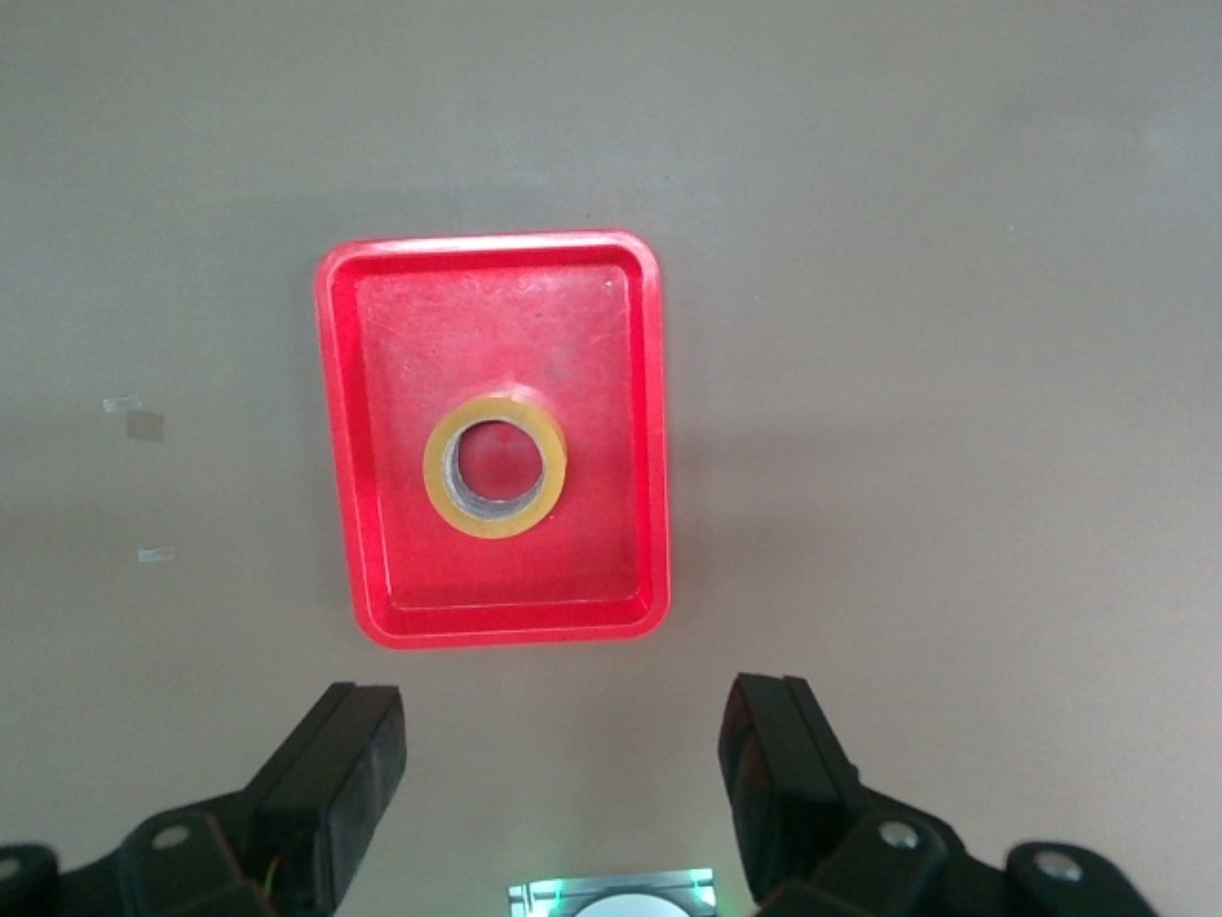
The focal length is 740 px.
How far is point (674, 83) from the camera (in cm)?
56.5
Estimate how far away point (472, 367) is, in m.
0.606
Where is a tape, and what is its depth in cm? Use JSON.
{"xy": [472, 514], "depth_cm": 58.5}
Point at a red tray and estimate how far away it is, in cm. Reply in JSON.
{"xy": [545, 319], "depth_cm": 59.9}
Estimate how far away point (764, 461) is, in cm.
62.8
